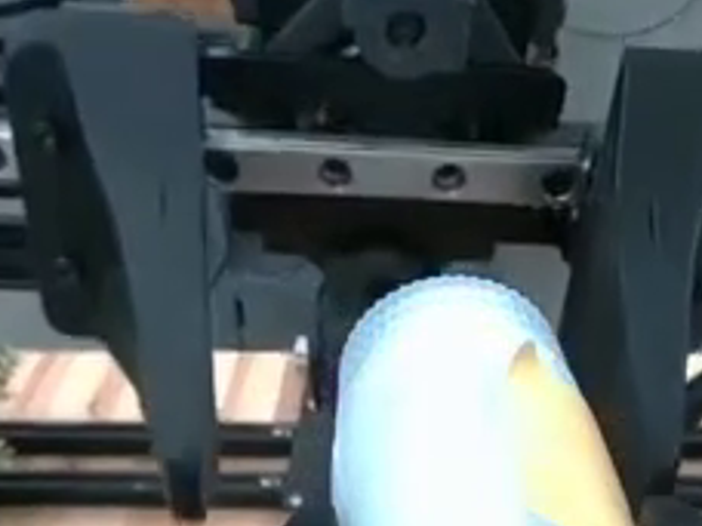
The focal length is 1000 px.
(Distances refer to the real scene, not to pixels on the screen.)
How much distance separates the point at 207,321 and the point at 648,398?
5.7 cm

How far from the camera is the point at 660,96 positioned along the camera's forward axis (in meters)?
0.156

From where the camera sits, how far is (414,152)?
0.593 ft

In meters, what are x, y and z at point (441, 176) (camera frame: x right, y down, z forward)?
(0.017, -0.015, 0.184)

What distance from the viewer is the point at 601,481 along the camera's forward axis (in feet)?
0.312

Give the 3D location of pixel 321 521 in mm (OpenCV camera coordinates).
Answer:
(-3, 26, 100)

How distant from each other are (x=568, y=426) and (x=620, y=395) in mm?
33

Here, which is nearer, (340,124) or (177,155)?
(177,155)

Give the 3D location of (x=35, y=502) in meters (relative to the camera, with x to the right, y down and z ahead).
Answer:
(-0.232, 0.178, 0.727)

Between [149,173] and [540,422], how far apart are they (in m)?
0.070

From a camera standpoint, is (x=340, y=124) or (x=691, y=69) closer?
(x=691, y=69)

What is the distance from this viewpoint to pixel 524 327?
119mm

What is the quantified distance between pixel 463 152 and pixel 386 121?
0.050ft

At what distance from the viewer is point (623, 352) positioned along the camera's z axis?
131mm

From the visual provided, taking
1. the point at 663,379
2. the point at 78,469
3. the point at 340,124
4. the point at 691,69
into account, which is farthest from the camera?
the point at 78,469

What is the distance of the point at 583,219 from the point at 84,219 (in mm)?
80

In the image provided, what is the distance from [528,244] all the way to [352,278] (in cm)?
3.5

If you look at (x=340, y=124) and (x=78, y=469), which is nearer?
(x=340, y=124)

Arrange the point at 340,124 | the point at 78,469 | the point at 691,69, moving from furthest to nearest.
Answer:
the point at 78,469 > the point at 340,124 > the point at 691,69

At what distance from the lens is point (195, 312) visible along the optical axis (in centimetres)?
12.9

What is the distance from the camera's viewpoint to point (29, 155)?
163 mm

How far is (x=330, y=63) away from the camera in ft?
0.593

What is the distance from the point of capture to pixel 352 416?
11.5cm
